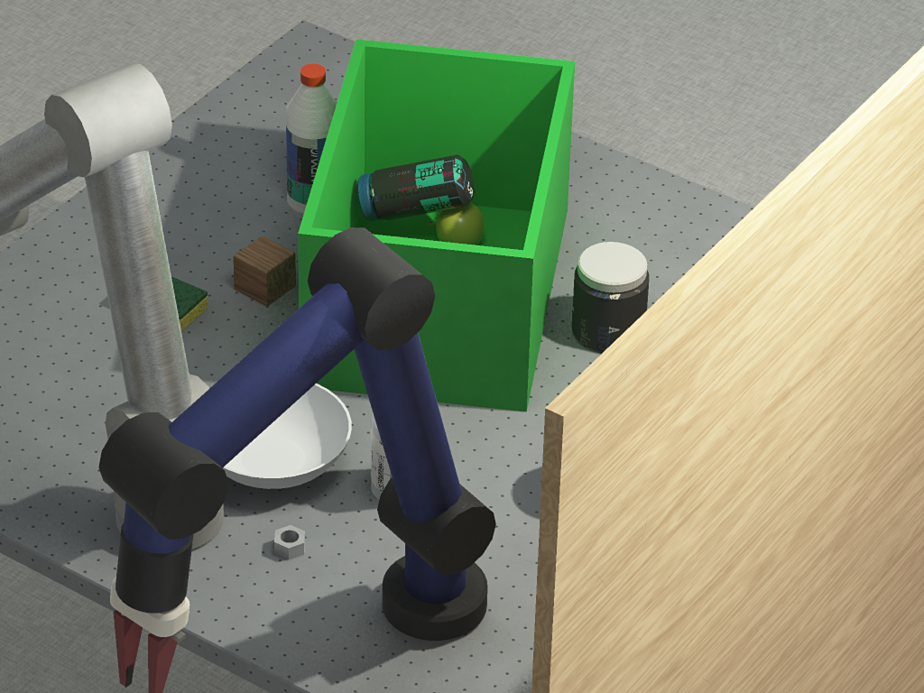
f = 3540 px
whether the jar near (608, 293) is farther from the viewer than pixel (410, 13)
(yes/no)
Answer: no
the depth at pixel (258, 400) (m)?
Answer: 3.33
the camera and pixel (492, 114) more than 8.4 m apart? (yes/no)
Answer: no
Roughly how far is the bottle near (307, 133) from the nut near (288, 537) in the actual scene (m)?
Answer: 0.59
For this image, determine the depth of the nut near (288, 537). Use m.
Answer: 3.82
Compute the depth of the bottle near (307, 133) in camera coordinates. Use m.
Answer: 4.19
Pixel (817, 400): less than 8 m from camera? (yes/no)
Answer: yes
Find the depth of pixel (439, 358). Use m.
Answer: 3.97
